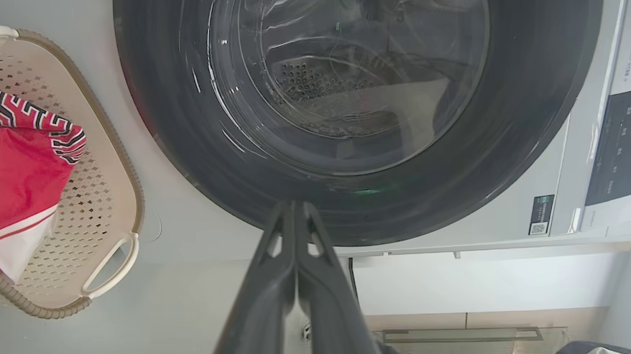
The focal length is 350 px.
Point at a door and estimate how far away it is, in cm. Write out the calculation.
Location: (173, 78)
Edges: (124, 72), (586, 72)
Size in pixels = 586 − 124 = 462 px
Actual size ≈ 41.9 cm
Depth = focal length × actual size / size in pixels = 350 × 41.9 / 462 = 31.7 cm
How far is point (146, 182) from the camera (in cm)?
45.4
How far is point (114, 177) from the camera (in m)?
0.455
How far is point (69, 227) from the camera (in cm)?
45.3
